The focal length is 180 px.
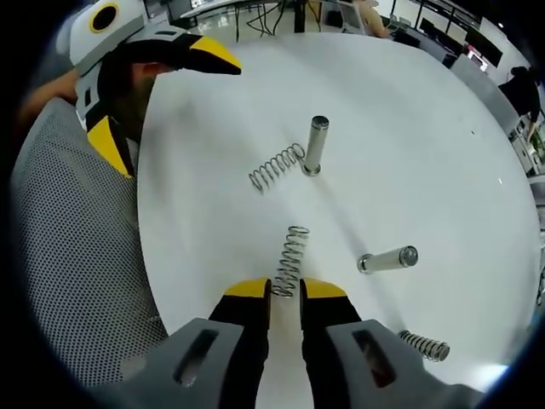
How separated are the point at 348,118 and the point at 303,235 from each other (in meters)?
0.149

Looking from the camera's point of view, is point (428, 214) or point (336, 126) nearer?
point (428, 214)

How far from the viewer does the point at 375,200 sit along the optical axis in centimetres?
14.6

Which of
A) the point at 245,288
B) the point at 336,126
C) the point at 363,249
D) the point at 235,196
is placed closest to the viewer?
the point at 245,288

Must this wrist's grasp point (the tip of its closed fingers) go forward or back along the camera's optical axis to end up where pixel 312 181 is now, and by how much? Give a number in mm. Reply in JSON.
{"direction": "forward", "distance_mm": 30}

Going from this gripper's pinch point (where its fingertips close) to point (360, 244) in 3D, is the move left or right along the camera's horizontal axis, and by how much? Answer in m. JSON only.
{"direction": "right", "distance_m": 0.061}

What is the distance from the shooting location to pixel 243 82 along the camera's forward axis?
0.229 metres

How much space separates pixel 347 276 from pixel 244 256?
0.265ft

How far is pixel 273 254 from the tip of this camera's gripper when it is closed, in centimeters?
2.4

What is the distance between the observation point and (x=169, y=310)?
11.2 centimetres

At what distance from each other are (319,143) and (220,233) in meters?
0.104

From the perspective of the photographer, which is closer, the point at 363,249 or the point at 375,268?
the point at 375,268

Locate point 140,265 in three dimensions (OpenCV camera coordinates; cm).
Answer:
(-14.7, 6.8, 13.9)

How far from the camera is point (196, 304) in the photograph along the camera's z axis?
11.6 cm

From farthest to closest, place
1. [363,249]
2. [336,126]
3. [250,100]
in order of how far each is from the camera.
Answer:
[250,100]
[336,126]
[363,249]

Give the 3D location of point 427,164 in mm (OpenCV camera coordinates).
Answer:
(181, -44, 162)

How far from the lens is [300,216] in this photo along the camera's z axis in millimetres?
143

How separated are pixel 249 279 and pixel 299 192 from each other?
0.266ft

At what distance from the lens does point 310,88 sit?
215mm

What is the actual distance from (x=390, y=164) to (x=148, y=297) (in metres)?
0.283

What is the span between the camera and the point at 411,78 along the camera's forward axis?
0.260m

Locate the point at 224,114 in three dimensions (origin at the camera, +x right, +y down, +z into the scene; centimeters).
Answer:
(-6.8, -10.6, 19.7)

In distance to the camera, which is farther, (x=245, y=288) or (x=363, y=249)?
(x=363, y=249)

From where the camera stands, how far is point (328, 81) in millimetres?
224

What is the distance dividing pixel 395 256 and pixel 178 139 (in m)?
0.238

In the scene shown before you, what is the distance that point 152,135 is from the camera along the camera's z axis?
0.640 feet

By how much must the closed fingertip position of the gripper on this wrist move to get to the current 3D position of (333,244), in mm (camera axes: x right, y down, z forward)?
(38, -28, 8)
